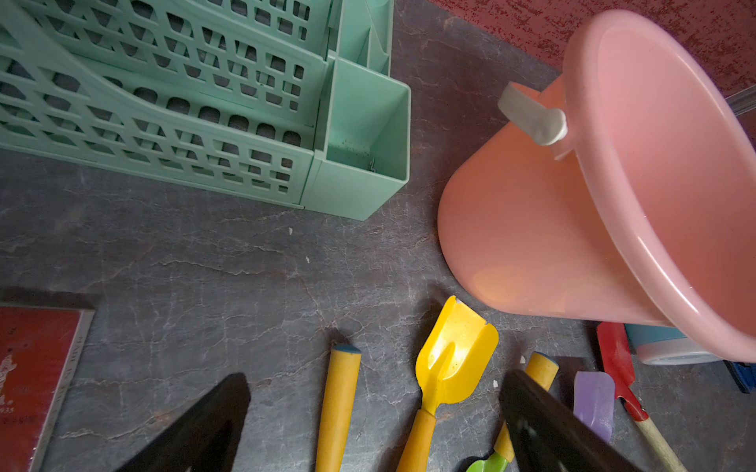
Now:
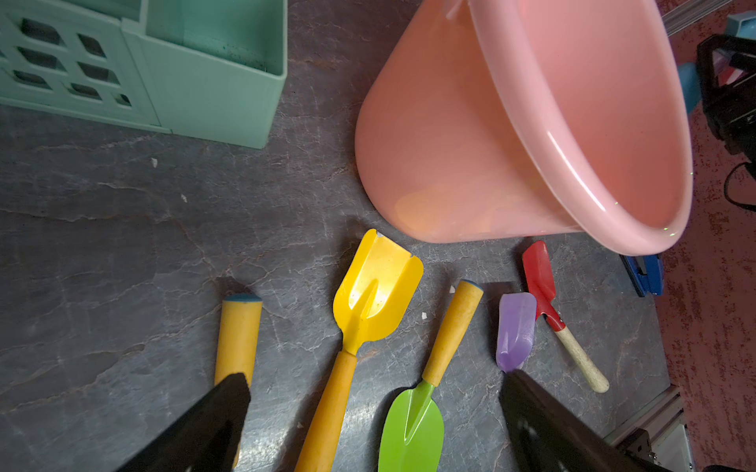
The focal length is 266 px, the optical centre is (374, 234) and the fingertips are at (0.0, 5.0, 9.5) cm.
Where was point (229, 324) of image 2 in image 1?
[335, 371]
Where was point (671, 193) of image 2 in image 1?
out of view
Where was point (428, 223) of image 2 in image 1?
[502, 294]
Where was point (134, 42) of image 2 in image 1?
[317, 163]
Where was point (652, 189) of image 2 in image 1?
[746, 289]
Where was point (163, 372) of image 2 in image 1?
[282, 406]
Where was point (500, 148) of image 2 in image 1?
[586, 244]
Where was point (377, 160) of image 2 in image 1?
[462, 238]
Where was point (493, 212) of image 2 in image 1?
[569, 296]
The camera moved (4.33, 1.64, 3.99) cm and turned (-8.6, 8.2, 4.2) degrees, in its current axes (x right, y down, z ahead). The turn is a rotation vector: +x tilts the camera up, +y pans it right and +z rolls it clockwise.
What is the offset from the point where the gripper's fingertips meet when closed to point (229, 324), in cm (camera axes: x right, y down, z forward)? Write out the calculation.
Same point in image 1: (335, 371)
Lens distortion: small
With the camera's turn undone = (335, 371) rotated by (8.6, -8.2, -4.2) degrees = (307, 330)
Parallax in x = 307 - 229 = 78 px
Pixels from centre = 307 - 374 = -67 px
Depth = (focal length * move right - pixels from centre * move ahead) / parallax = (266 * 4.33 - (-67) * 3.99) / 78 = (1151.78 - (-267.33)) / 78 = 1419.11 / 78 = 18.2 cm
Right of the camera ≈ -9.9 cm
Down from the camera ≈ 5.8 cm
From the fingertips = (right, down, depth) - fingertips = (-9.9, 5.8, 18.2) - (0.0, 5.0, 9.5) = (-9.9, 0.8, 8.7) cm
Between the fingers? no
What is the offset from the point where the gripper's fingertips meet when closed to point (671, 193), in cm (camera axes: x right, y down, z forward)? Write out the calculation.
Same point in image 1: out of view, so can't triangulate
Depth by eye ≈ 16.2 cm
Right of the camera ≈ 18.1 cm
Down from the camera ≈ -2.3 cm
From the fingertips = (right, down, depth) - fingertips = (18.1, -2.3, 16.2) - (0.0, 5.0, 9.5) = (18.1, -7.3, 6.7) cm
Between the fingers? no
